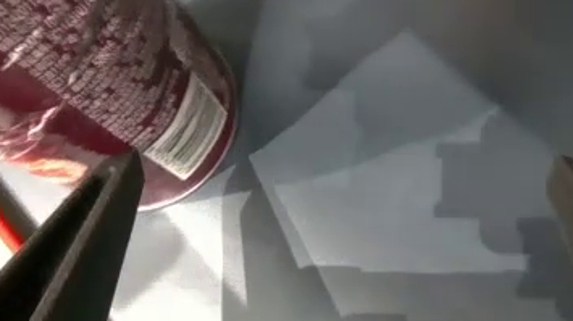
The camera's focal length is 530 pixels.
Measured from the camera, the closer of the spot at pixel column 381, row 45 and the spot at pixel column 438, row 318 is the spot at pixel column 438, row 318.
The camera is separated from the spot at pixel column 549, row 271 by 158 mm.
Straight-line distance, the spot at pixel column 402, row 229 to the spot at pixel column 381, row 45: 66 mm.
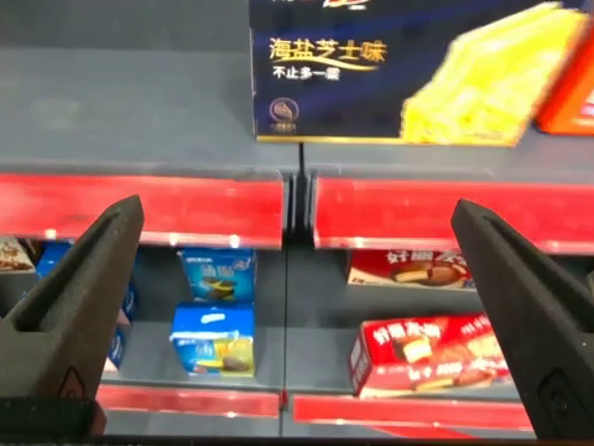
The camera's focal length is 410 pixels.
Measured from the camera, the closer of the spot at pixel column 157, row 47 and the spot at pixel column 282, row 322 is the spot at pixel column 157, row 47.
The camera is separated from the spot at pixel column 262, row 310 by 642 mm.
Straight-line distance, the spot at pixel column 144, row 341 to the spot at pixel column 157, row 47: 445 mm.
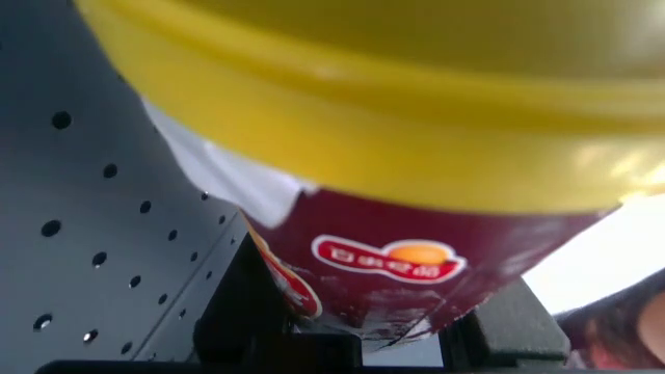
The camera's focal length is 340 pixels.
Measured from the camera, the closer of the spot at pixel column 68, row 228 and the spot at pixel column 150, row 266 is the spot at pixel column 68, row 228.
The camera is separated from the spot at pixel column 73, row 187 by 104 mm.
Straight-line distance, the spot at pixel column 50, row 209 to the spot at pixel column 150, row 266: 55 mm.
